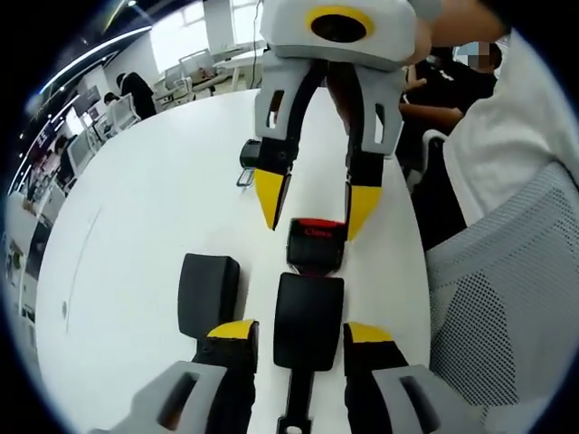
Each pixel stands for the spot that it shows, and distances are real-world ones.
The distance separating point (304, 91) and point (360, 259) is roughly 0.153 metres.
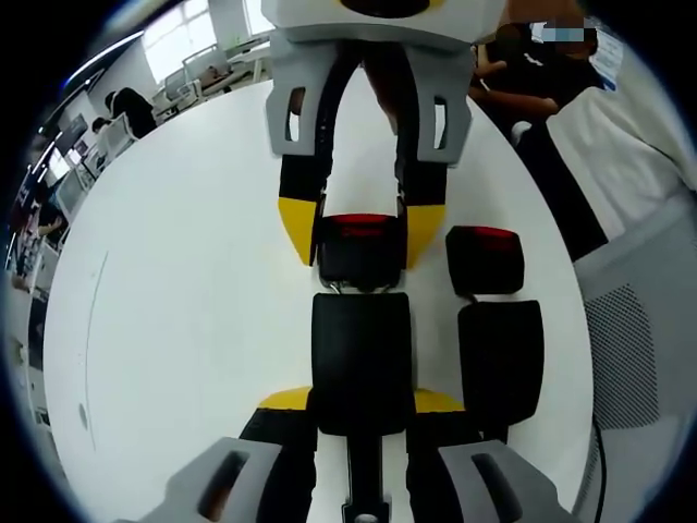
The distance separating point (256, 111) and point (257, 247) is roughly 0.261 metres.
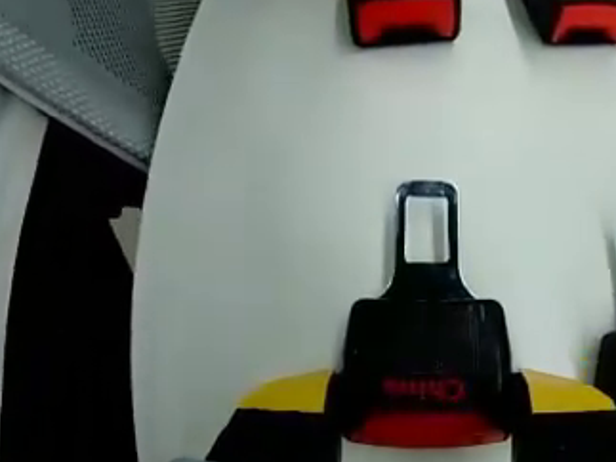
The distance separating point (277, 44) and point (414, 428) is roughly 0.184 metres.
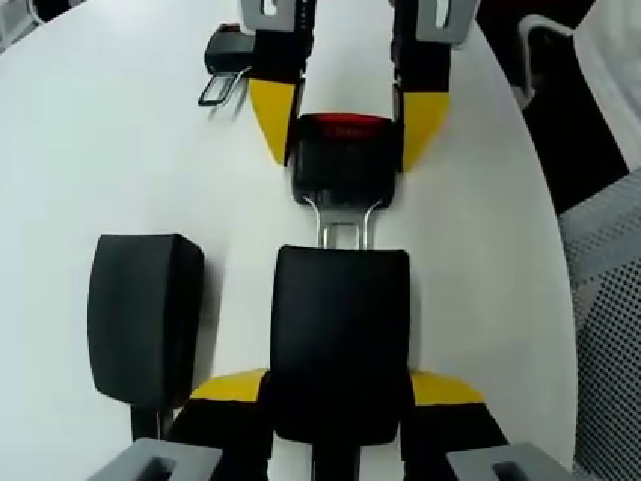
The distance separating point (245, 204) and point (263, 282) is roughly 0.042 metres.
